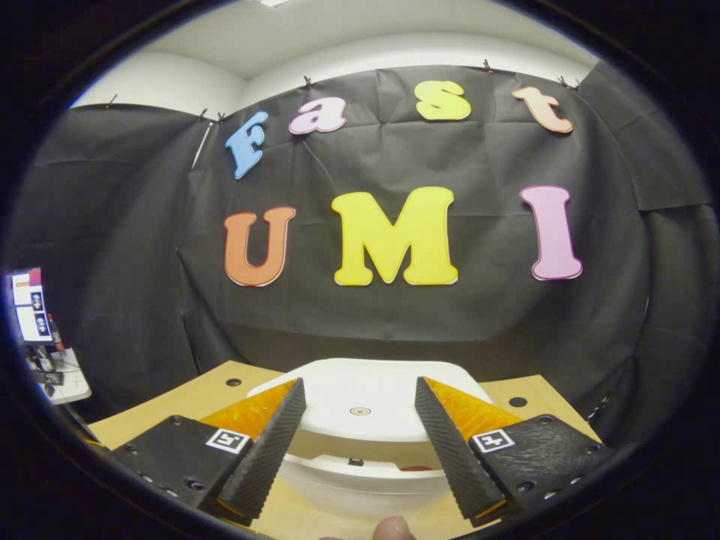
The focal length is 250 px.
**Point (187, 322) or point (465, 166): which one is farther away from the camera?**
point (187, 322)

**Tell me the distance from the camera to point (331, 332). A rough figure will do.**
700 millimetres

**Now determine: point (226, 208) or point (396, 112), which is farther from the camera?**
point (226, 208)

